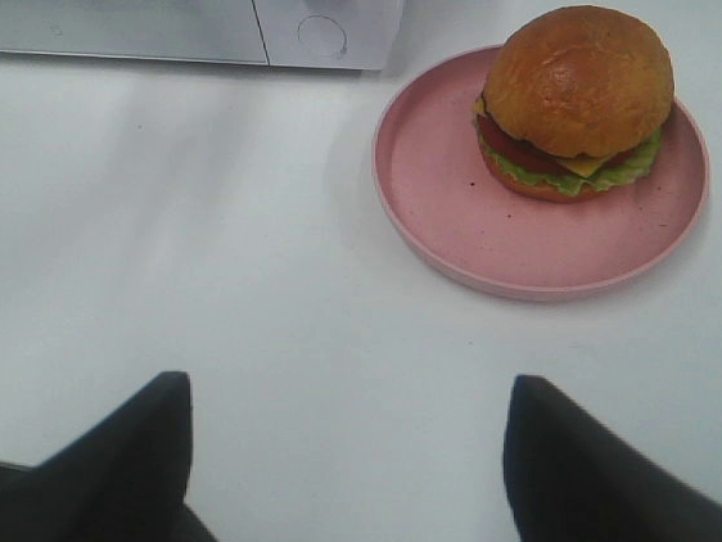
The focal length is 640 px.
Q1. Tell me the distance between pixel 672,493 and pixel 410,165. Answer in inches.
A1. Close to 14.0 inches.

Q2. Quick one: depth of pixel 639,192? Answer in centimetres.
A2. 38.3 centimetres.

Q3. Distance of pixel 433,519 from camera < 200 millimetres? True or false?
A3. false

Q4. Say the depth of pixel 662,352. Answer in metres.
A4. Around 0.344 metres.

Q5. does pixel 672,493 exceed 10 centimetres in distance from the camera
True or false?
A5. false

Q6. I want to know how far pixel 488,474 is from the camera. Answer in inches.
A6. Pixel 488,474 sits about 12.8 inches away.

